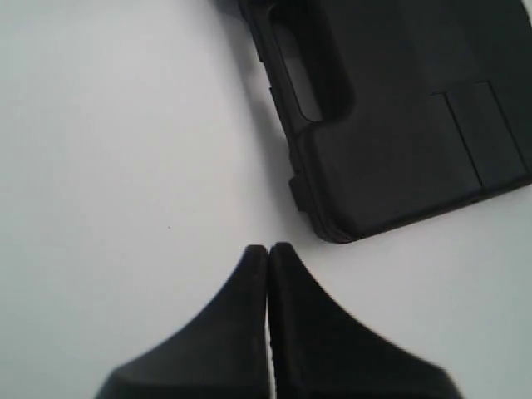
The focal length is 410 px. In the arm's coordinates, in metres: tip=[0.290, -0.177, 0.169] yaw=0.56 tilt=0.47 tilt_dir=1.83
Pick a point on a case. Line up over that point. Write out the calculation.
Case: pixel (421, 82)
Spot straight below the gripper: (227, 243)
Gap right in the image ≈ 0.134 m
Gap up in the image ≈ 0.118 m
Image right, in the arm's axes = (cos(yaw), sin(yaw)) = (cos(0.56), sin(0.56)) = (0.847, 0.531)
Image up, in the arm's axes = (-sin(yaw), cos(yaw)) = (-0.531, 0.847)
Move = gap right * image right + gap up * image up = 0.134 * (0.847, 0.531) + 0.118 * (-0.531, 0.847) = (0.051, 0.171) m
Goal = tip + move = (0.290, -0.177) + (0.051, 0.171) = (0.341, -0.006) m
Distance to move = sqrt(0.051^2 + 0.171^2) = 0.178 m
Lined up already (within 0.02 m)? 0.178 >= 0.02, so no
